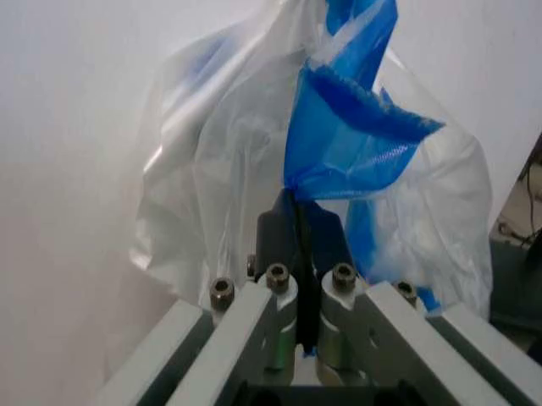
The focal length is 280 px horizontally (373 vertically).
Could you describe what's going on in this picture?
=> A gripper with dark fingertips and light grey arms is at a crumpled piece of thin plastic, part clear and part coloured. Behind it is a plain, pale surface, with some dark items and a cable visible at the right edge.
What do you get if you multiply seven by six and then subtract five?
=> Thirty-seven
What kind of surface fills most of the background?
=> A plain, pale surface
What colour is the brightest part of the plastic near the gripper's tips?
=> It is a vivid blue.
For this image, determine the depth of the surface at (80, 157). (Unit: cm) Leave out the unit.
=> 24.8
